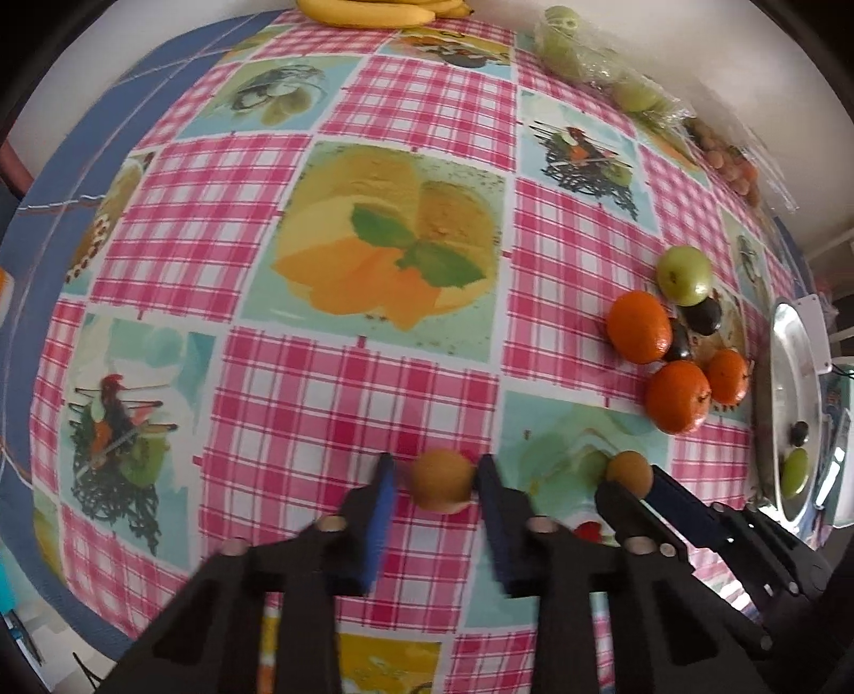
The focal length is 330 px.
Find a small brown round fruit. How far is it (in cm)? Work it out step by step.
Position in the image: (442, 480)
Edges: (433, 511), (443, 448)
Span in the image = sqrt((443 - 433)^2 + (511 - 448)^2) = 64 px
Real span: about 2.4 cm
Depth = focal length * real span / span in the image = 330 * 2.4 / 64 = 12.4 cm
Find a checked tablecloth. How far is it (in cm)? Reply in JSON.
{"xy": [299, 405], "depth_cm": 12.9}
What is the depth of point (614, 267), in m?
0.17
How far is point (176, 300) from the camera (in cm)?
12.4
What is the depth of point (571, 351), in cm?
15.4
